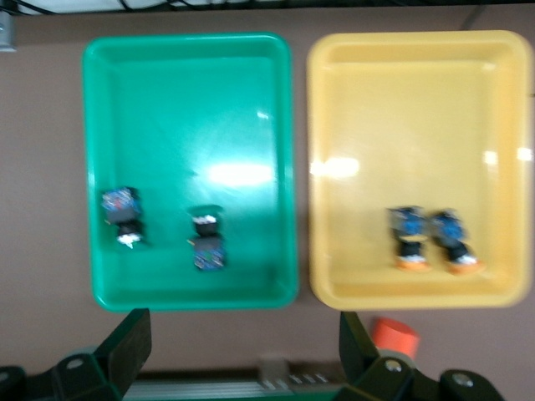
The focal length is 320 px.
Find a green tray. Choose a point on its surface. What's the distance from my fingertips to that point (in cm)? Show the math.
Where the fingertips would meet: at (248, 319), depth ≈ 16.4 cm
Green tray: at (188, 113), depth ≈ 41.3 cm
Ahead = object depth - fingertip depth = 41.3 - 16.4 = 24.9 cm
Right of the fingertips ≈ -9.3 cm
Down from the fingertips ≈ -17.3 cm
Straight-line distance = √(ahead² + right² + down²) = √(24.9² + (-9.3)² + (-17.3)²) = 31.7 cm
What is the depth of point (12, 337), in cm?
42.0
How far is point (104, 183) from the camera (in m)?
0.404
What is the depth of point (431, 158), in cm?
41.5
